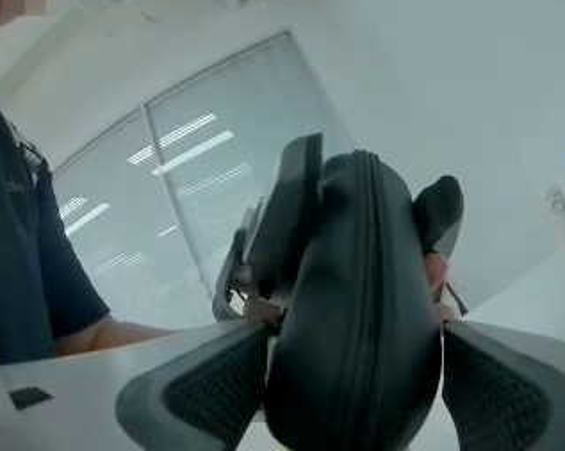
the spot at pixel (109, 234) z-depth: 176 cm
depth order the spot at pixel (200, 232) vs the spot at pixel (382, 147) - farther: the spot at pixel (200, 232)
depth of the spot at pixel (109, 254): 176 cm
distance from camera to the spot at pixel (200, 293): 162 cm
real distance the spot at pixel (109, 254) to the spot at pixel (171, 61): 134 cm
